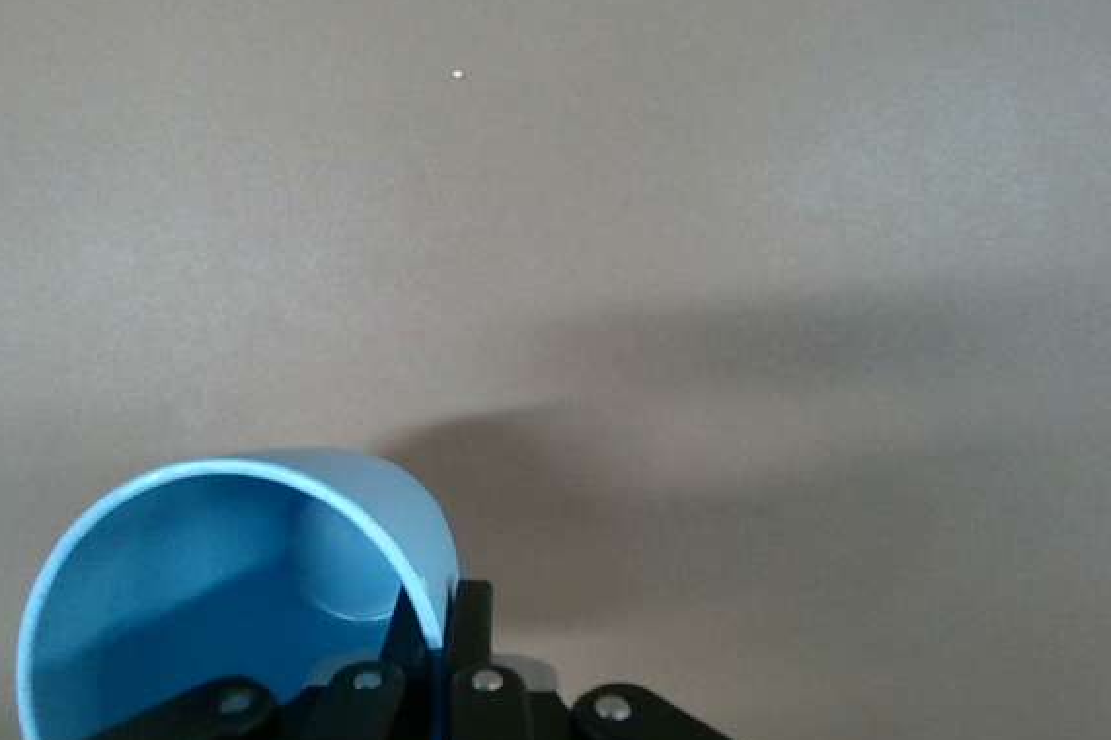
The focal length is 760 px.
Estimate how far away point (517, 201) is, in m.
0.253
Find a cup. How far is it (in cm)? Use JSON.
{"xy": [256, 565], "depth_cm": 20.4}
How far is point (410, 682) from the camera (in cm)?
12.5
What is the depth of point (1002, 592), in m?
0.259
